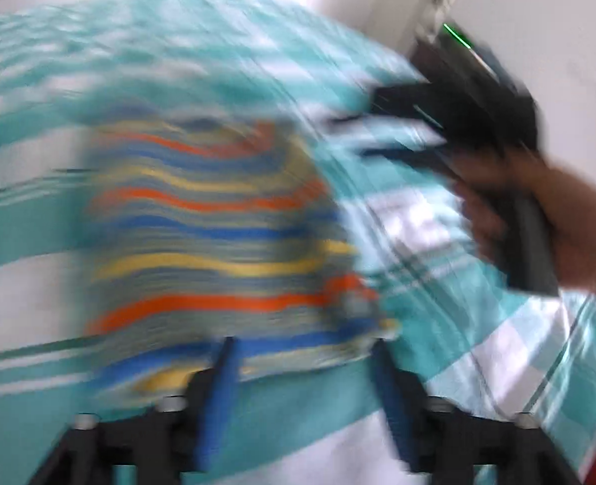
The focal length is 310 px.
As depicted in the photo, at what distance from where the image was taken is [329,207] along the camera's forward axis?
0.265 metres

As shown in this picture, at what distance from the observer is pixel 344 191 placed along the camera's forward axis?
0.297 m

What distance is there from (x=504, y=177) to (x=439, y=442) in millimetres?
154

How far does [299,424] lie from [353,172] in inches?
9.93

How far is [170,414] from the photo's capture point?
0.219 feet

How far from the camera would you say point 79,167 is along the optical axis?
0.762ft

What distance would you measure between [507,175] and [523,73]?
7.172ft

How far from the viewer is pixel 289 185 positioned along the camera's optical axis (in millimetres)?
273

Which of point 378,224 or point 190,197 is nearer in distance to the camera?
point 190,197

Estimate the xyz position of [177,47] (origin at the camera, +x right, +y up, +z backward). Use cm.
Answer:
(-22.5, 36.9, -46.2)

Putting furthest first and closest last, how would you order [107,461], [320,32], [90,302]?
[320,32], [90,302], [107,461]

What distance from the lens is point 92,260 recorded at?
0.561 feet

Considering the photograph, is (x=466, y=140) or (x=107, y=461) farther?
(x=466, y=140)

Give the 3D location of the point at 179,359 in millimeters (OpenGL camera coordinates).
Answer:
(-62, -60, -143)

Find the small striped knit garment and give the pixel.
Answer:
(217, 245)

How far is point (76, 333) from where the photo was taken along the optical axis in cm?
14.8

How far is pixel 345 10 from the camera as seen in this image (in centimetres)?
223.2

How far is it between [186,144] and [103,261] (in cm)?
15.7

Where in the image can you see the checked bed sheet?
(7, 235)
